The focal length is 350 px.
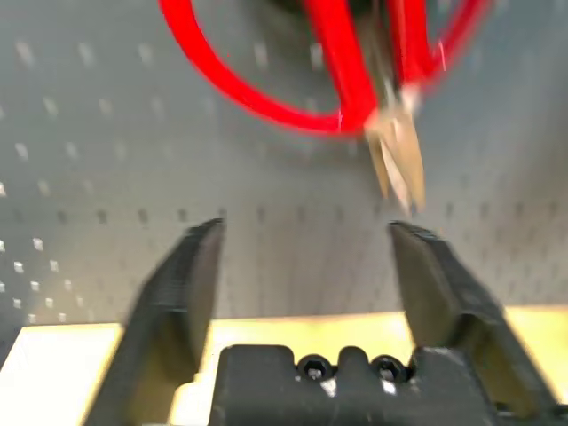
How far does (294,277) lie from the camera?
0.258 meters

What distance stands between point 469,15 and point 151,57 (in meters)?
0.130

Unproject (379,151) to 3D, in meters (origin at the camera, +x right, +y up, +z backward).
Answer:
(0.045, 0.030, -0.167)

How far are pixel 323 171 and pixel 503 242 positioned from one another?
0.497 feet

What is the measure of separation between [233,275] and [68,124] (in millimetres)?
139

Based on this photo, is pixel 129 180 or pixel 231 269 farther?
pixel 231 269

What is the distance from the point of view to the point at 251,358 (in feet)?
0.215

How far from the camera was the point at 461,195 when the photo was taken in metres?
0.212

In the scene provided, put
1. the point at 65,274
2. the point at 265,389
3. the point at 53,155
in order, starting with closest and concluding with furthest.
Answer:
the point at 265,389
the point at 53,155
the point at 65,274

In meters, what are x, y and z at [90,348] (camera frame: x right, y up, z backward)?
(-0.159, -0.111, -0.287)

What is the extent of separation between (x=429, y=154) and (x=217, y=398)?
0.171 metres

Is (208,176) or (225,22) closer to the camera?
(225,22)

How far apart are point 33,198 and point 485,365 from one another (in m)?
0.223

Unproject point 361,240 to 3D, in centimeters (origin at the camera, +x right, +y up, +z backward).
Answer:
(5.2, -1.8, -23.5)

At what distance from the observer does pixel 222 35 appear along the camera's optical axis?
14.2cm

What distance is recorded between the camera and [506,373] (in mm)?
72

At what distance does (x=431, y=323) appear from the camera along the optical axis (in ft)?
0.313

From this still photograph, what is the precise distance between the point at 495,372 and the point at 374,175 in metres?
0.133

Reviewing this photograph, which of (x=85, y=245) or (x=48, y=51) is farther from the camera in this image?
(x=85, y=245)

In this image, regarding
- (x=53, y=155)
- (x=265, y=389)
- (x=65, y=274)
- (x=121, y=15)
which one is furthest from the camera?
(x=65, y=274)

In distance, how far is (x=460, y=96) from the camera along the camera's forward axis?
16.8cm

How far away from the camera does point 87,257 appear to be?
0.231m

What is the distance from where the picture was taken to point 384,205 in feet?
0.699
